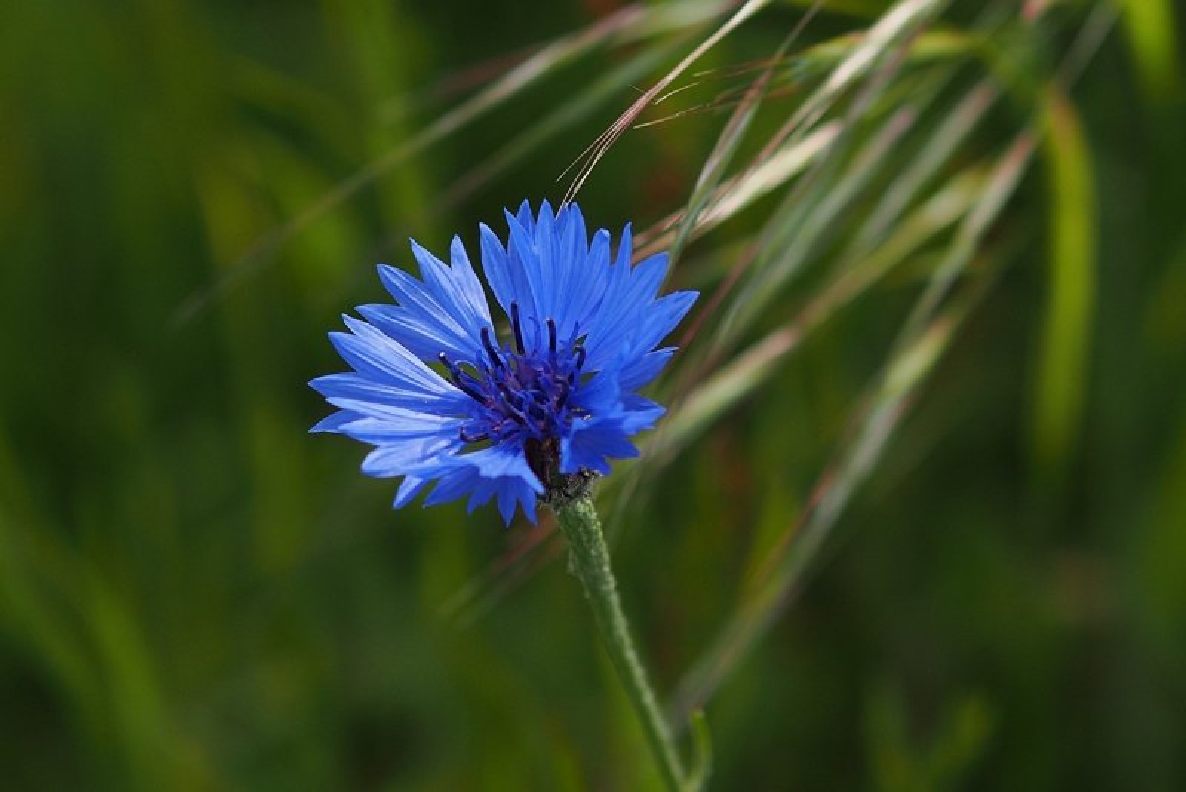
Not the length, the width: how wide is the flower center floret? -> 0.014 m
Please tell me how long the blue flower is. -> 0.039 m
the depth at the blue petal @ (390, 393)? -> 0.200 m
